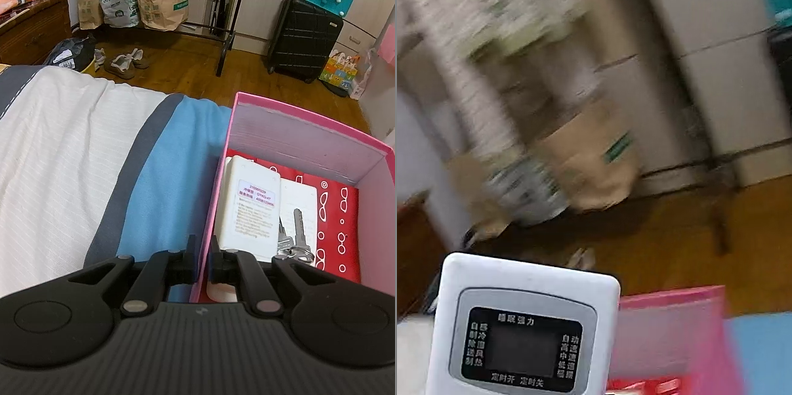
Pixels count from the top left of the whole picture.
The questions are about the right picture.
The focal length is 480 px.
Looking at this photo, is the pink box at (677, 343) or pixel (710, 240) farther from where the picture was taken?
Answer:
Pixel (710, 240)
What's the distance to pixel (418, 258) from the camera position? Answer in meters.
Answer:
About 1.259 m
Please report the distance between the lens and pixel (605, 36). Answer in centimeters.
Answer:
About 169.5 cm
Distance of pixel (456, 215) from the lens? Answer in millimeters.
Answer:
About 1840 mm
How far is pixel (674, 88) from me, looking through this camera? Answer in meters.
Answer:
About 1.786 m
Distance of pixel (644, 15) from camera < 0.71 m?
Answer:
No
